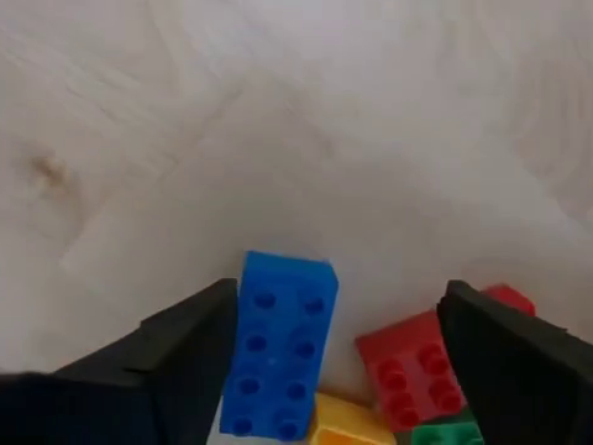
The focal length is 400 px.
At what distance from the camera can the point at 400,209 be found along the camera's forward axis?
0.15m

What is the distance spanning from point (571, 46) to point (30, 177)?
19.3cm

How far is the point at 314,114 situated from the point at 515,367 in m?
0.10

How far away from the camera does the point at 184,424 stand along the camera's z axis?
69 mm

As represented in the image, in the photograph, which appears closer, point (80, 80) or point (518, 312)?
point (518, 312)

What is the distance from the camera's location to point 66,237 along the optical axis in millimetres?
144

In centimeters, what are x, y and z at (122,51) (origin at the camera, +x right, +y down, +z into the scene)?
(-5.6, -5.6, 13.1)

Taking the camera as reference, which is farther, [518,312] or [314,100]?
[314,100]

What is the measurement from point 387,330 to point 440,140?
75 mm

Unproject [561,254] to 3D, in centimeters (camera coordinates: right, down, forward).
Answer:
(10.5, 1.3, 15.6)

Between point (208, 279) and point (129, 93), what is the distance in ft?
0.23

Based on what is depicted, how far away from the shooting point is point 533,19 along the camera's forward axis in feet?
0.44

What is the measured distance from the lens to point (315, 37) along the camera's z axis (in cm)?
13.3

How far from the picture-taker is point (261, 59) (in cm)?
13.4

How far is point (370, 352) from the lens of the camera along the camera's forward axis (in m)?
0.15

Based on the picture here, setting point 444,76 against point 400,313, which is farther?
point 400,313

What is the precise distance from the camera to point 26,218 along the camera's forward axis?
0.463 ft
